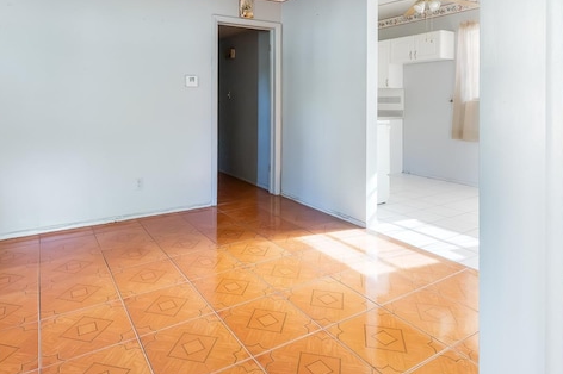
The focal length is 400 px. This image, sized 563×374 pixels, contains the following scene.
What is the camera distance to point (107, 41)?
3.65 m

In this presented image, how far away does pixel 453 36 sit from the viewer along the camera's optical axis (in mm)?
5674

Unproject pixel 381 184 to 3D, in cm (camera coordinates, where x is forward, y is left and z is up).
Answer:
(483, -117, 4)

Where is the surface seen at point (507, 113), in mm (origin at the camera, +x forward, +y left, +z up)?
(768, -417, 136)

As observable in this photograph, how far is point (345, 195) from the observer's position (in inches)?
161

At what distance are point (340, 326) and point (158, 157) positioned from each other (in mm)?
2756

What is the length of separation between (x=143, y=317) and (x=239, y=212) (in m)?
2.23

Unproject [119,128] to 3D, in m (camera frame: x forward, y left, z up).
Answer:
(3.82, 1.60, 0.58)

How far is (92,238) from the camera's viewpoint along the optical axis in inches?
134

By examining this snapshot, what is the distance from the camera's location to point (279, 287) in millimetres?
2538

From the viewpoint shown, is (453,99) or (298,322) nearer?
(298,322)

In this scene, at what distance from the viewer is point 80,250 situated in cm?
313

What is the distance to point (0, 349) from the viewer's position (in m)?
1.82

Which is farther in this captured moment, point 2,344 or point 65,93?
point 65,93

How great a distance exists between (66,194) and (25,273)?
1.08m

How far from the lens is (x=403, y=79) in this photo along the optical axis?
6589 millimetres

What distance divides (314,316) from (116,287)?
1273mm

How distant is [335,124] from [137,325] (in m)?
2.81

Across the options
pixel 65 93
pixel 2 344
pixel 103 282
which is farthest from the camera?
pixel 65 93

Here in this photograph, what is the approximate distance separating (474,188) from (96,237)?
15.8 feet

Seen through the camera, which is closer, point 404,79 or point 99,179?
point 99,179

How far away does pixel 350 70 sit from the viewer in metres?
3.87

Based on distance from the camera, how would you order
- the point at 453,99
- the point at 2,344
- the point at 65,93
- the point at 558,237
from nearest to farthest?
the point at 558,237 → the point at 2,344 → the point at 65,93 → the point at 453,99
